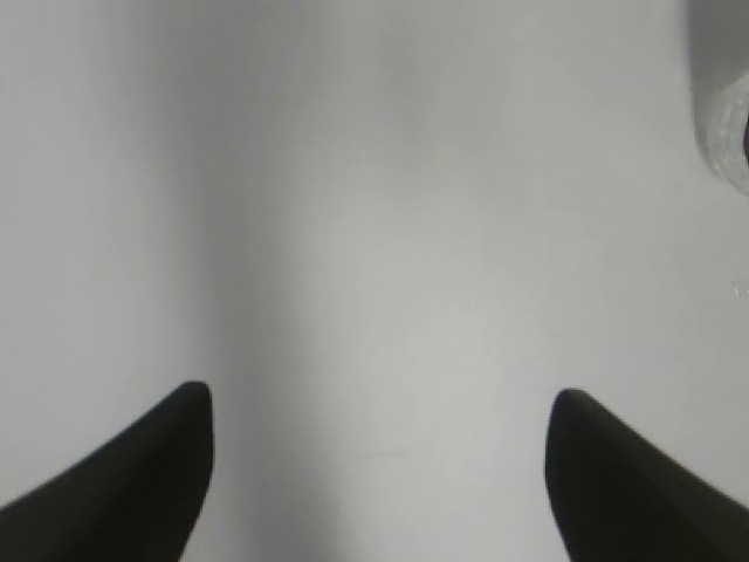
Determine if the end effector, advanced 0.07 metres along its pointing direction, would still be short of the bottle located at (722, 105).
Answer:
yep
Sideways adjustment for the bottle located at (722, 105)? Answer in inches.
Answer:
Something like 6.3 inches to the right.
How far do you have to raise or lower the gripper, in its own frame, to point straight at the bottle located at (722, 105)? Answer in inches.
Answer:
It's 1.7 inches up.
